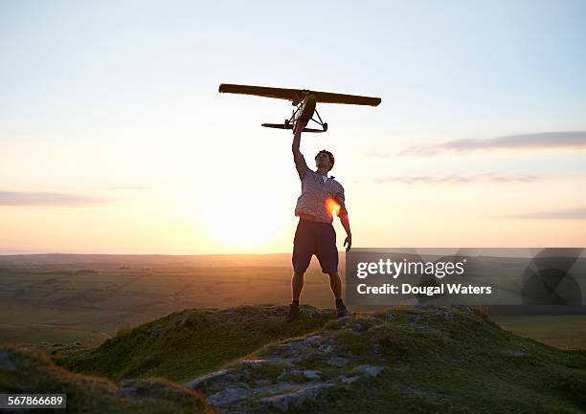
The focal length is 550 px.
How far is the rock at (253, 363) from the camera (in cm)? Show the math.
Opposite edges: (243, 361), (267, 361)
True size ≈ 37.1 cm
Size in pixels = 267 - 243 = 24 px
Distance from the camera = focal length · true size / size in pixels = 550 · 37.1 / 24 = 850.2 cm
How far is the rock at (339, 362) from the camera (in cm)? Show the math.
Opposite edges: (328, 360), (347, 364)
True size ≈ 31.6 cm
Size in pixels = √((347 - 328)² + (364 - 360)²) = 19 px
Distance from the camera = focal length · true size / size in pixels = 550 · 31.6 / 19 = 914.7 cm
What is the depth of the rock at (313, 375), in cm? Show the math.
Opposite edges: (303, 374), (321, 374)
True size ≈ 25.8 cm
Size in pixels = 321 - 303 = 18 px
Distance from the camera = focal length · true size / size in pixels = 550 · 25.8 / 18 = 788.3 cm
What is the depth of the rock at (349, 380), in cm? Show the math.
Opposite edges: (341, 380), (360, 377)
True size ≈ 27.9 cm
Size in pixels = √((360 - 341)² + (380 - 377)²) = 19 px
Distance from the camera = focal length · true size / size in pixels = 550 · 27.9 / 19 = 807.6 cm
